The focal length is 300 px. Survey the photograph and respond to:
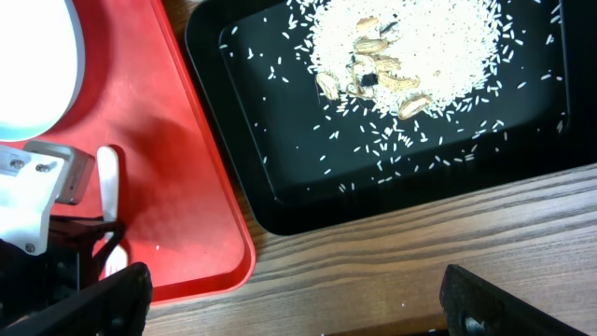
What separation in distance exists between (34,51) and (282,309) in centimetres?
33.8

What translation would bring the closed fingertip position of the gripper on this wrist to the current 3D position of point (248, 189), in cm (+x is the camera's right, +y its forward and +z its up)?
(-3.9, 15.6, 1.6)

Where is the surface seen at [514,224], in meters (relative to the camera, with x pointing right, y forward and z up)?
(0.192, 0.263, -0.050)

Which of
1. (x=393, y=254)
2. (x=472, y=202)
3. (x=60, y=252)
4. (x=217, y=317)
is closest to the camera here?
(x=60, y=252)

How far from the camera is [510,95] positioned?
23.1cm

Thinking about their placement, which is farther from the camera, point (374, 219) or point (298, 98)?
point (374, 219)

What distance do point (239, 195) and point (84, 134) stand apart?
0.160 m

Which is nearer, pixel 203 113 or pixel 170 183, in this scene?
pixel 203 113

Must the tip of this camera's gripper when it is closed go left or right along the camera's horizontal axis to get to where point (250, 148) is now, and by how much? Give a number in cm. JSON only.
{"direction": "left", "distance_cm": 3.9}

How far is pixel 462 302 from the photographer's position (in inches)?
3.28

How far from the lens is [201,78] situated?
0.737ft

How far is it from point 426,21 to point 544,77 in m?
0.098

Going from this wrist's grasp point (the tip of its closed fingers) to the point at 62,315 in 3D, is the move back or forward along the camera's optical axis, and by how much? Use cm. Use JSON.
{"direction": "back", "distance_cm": 3.3}

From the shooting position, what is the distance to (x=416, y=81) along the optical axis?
0.234 meters

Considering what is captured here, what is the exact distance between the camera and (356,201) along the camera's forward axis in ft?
0.875

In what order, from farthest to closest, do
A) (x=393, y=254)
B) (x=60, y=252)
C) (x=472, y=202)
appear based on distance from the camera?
1. (x=393, y=254)
2. (x=472, y=202)
3. (x=60, y=252)

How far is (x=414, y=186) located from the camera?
0.846 feet

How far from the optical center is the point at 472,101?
235mm

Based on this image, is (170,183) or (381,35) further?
(170,183)

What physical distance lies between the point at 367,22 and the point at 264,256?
0.755 feet

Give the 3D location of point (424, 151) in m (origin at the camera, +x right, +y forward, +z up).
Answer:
(0.108, 0.252, 0.013)

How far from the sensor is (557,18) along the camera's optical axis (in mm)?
213

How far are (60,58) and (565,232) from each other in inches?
18.34

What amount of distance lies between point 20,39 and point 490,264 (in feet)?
1.527

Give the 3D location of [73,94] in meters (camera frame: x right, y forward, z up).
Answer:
(-0.193, 0.260, 0.063)

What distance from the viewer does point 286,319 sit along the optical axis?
1.072 ft

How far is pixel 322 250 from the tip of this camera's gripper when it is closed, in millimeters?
208
